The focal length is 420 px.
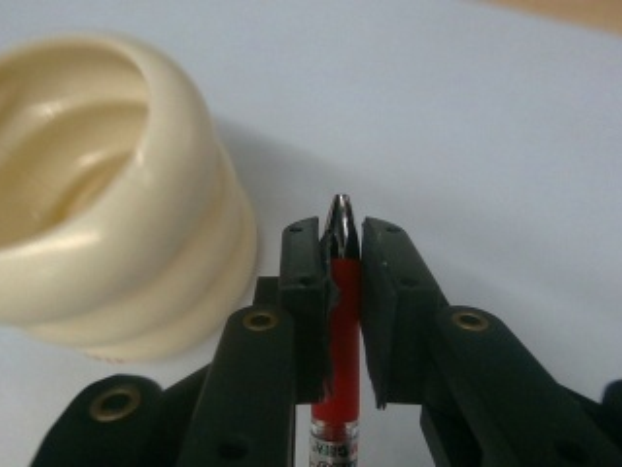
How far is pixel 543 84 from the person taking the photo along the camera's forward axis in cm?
23.2

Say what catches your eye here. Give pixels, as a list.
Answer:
- red plastic pen (335, 359)

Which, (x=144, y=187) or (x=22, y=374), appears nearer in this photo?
(x=144, y=187)

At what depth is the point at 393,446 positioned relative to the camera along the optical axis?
164 mm

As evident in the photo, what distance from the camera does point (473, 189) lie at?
208 mm

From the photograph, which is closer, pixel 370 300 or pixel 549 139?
pixel 370 300

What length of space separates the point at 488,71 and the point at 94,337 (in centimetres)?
23.7

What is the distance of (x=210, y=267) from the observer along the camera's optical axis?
15.1 cm

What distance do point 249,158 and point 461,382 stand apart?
19.0 centimetres

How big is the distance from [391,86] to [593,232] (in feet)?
0.416

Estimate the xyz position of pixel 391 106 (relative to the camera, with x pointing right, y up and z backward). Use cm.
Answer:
(4.5, 7.1, -23.6)

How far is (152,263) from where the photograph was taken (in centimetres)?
12.0

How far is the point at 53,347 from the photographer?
0.195 m

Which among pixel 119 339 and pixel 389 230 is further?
pixel 119 339

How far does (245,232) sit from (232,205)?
2.4 cm

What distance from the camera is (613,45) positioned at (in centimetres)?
23.9

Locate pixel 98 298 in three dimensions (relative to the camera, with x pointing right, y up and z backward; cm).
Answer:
(-5.9, -1.8, -11.5)

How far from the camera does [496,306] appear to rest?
0.600 feet
